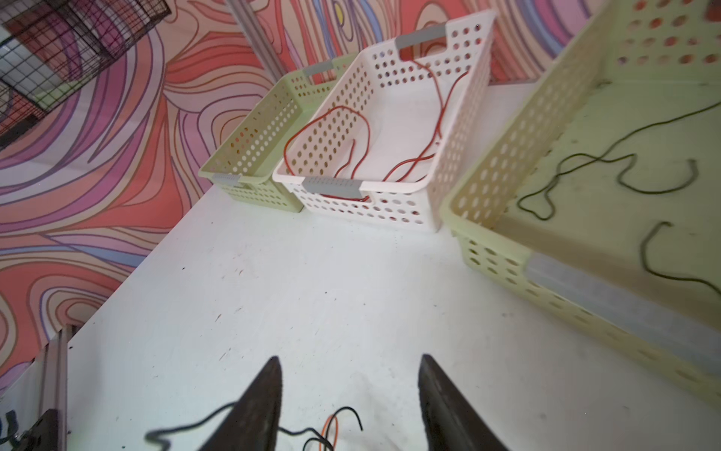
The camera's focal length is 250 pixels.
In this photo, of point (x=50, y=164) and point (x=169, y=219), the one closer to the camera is point (x=50, y=164).
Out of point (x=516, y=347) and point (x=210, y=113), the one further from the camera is point (x=210, y=113).
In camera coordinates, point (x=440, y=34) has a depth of 368 mm.
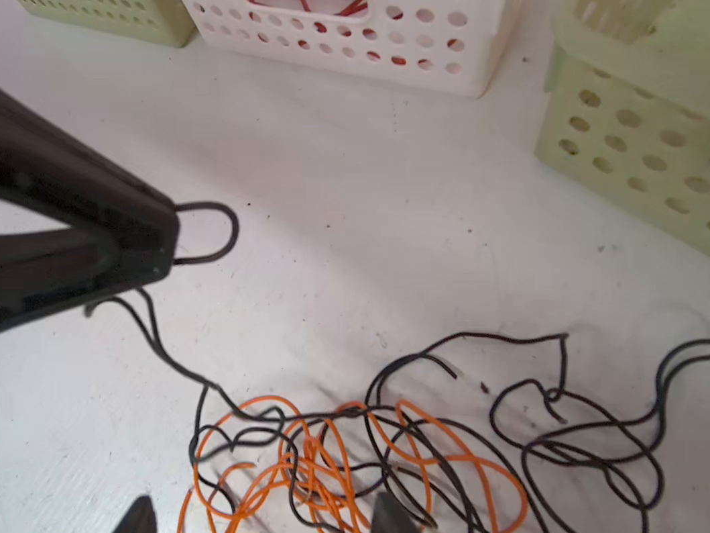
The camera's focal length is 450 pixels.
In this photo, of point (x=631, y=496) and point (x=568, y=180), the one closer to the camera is point (x=631, y=496).
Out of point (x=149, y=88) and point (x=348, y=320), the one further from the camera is point (x=149, y=88).
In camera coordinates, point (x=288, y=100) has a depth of 286 mm.
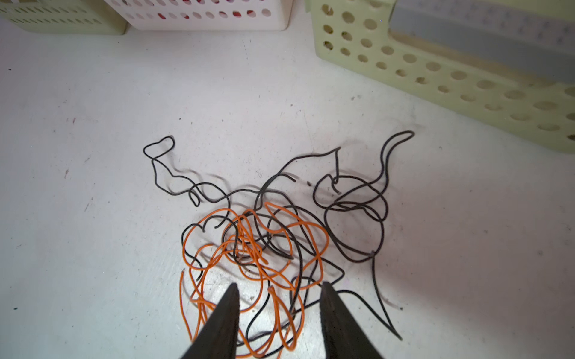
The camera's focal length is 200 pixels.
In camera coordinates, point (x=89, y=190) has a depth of 234 mm.
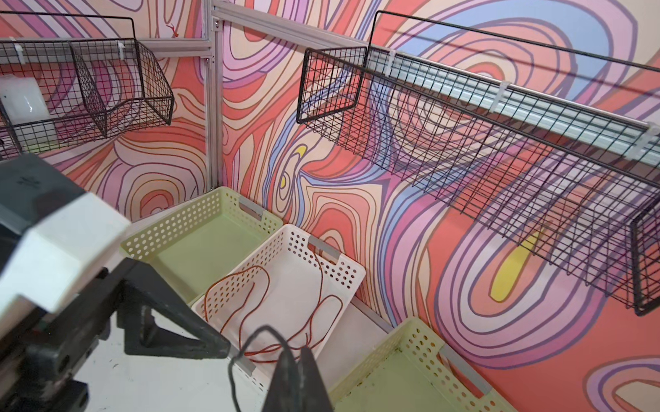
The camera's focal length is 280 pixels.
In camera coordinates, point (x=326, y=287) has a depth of 645 mm.
